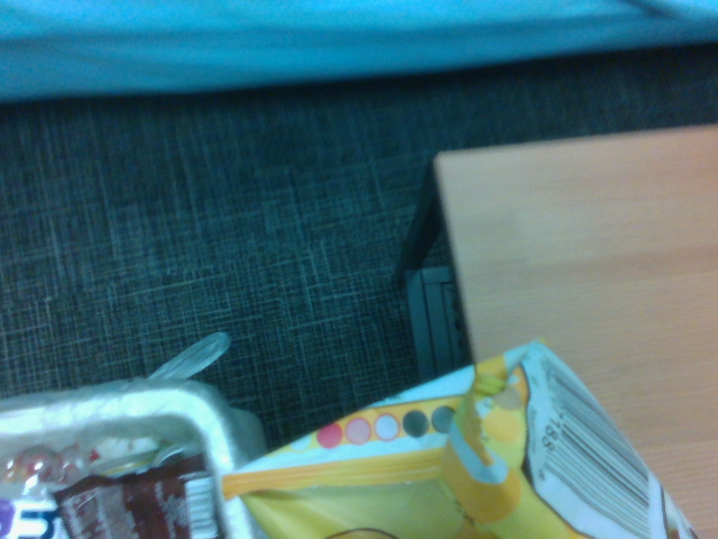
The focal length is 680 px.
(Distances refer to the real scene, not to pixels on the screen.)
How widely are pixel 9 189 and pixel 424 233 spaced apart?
0.536 meters

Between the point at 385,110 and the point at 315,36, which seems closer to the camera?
the point at 315,36

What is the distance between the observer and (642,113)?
838 mm

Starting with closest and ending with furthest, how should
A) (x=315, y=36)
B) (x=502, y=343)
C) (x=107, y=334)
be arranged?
(x=502, y=343) → (x=315, y=36) → (x=107, y=334)

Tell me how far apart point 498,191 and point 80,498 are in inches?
12.50

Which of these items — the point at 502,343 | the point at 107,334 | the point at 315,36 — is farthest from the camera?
the point at 107,334

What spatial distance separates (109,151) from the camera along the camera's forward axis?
0.808m

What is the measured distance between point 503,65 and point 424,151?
0.478ft

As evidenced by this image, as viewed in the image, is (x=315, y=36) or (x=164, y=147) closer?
(x=315, y=36)

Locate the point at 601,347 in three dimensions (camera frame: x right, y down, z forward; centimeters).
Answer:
(13.8, 4.8, 39.2)

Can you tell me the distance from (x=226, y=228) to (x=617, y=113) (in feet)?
1.624

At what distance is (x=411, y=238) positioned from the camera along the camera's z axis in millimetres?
554

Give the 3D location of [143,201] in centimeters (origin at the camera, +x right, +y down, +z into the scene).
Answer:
(-25.4, -7.2, 79.9)

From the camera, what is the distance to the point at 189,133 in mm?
815

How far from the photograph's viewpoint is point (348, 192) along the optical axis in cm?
80.8

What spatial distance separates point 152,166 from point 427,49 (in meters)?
0.346

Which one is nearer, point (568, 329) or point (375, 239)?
point (568, 329)

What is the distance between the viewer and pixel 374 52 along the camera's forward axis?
71.7cm

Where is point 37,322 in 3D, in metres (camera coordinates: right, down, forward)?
(-0.363, 0.067, 0.772)

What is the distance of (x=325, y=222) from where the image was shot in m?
0.801

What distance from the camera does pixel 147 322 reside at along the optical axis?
0.777 metres

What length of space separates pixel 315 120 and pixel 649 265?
0.508 metres

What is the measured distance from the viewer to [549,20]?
686mm
